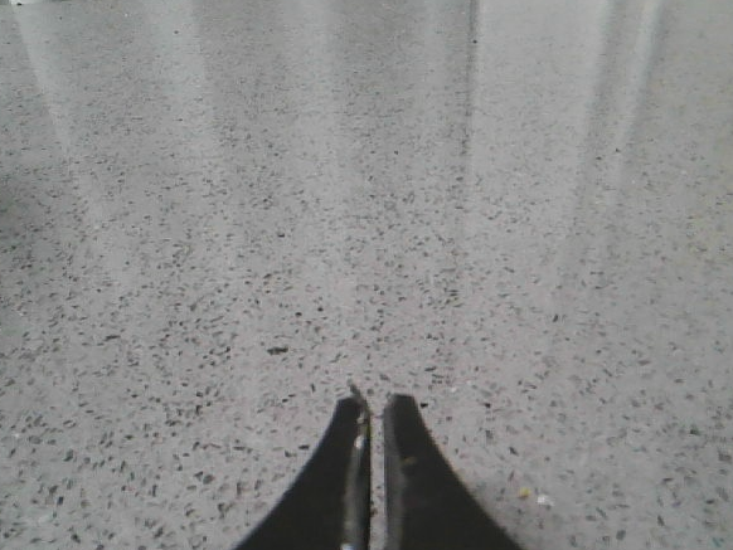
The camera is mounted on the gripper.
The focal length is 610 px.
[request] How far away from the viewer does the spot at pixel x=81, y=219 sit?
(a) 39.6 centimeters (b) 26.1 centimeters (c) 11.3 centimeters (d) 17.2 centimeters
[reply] (b) 26.1 centimeters
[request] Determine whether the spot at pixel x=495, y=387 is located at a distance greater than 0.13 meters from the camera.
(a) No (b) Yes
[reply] (b) Yes
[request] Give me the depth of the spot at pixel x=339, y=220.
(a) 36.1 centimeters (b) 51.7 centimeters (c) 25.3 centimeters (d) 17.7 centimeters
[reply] (c) 25.3 centimeters
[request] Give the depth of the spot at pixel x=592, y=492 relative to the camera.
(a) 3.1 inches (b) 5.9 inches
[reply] (b) 5.9 inches
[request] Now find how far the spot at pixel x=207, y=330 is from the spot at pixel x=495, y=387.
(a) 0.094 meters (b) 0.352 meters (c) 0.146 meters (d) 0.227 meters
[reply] (a) 0.094 meters
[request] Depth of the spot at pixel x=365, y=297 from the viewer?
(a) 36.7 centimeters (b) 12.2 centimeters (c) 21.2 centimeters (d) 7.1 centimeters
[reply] (c) 21.2 centimeters
